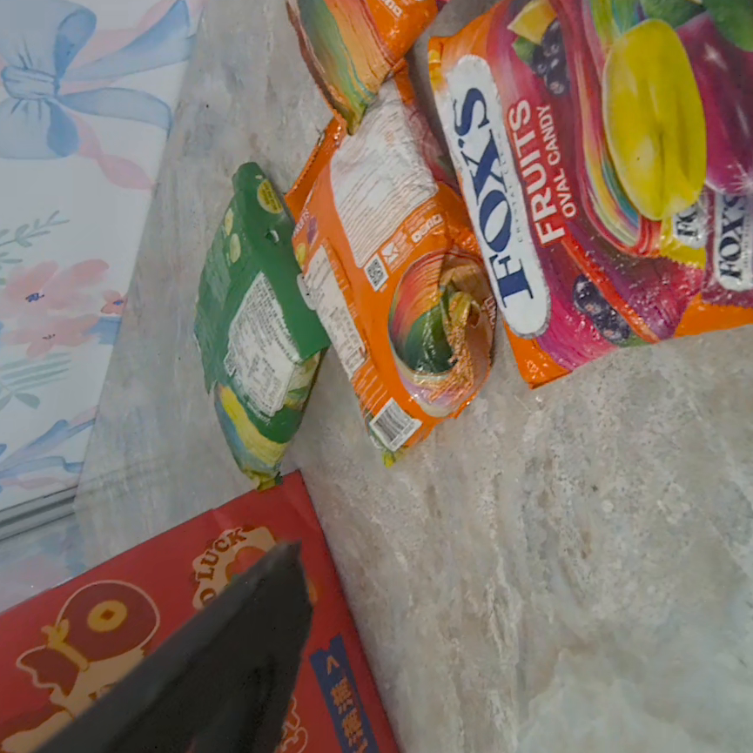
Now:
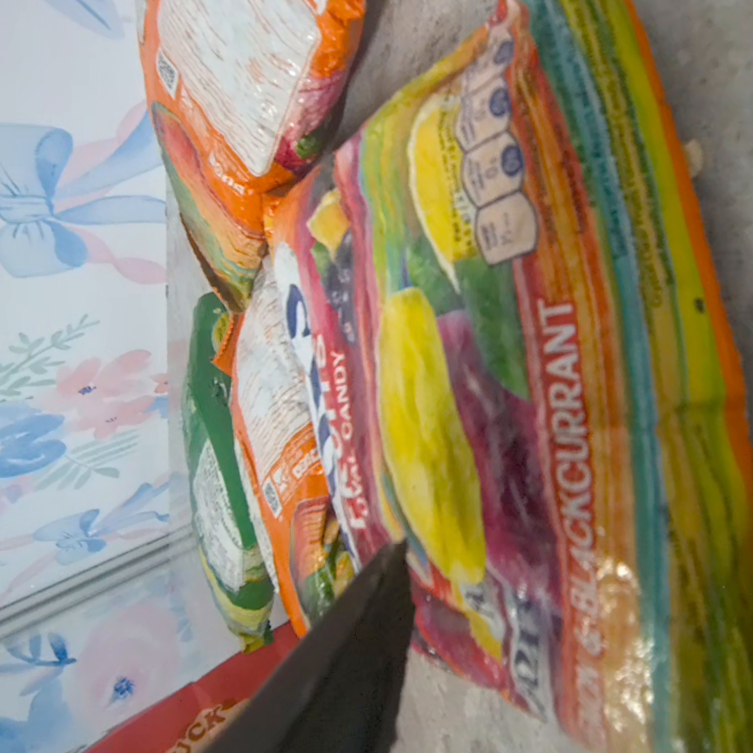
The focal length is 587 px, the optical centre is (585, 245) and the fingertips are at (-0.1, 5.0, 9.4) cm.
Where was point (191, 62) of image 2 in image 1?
out of view
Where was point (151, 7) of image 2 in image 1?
out of view
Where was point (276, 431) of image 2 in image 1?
[394, 210]
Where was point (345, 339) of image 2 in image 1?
[551, 94]
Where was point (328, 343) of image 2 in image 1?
[534, 102]
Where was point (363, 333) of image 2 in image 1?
[582, 74]
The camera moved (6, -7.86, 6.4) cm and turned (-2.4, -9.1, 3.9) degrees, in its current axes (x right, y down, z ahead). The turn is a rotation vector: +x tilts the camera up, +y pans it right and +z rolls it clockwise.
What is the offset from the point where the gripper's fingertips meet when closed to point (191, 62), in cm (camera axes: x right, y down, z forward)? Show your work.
In image 1: out of view, so can't triangulate
Estimated depth ≈ 16.9 cm
Right of the camera ≈ -11.3 cm
Down from the camera ≈ -4.9 cm
From the fingertips = (right, down, depth) − fingertips = (-11.3, -4.9, 16.9) − (-0.1, 5.0, 9.4) = (-11.2, -9.9, 7.5) cm
Between the fingers? no
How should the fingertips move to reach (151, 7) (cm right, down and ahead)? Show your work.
In image 1: out of view, so can't triangulate
Estimated depth ≈ 18.0 cm
Right of the camera ≈ -13.2 cm
Down from the camera ≈ -6.9 cm
From the fingertips = (right, down, depth) − fingertips = (-13.2, -6.9, 18.0) − (-0.1, 5.0, 9.4) = (-13.1, -11.9, 8.6) cm
Between the fingers? no
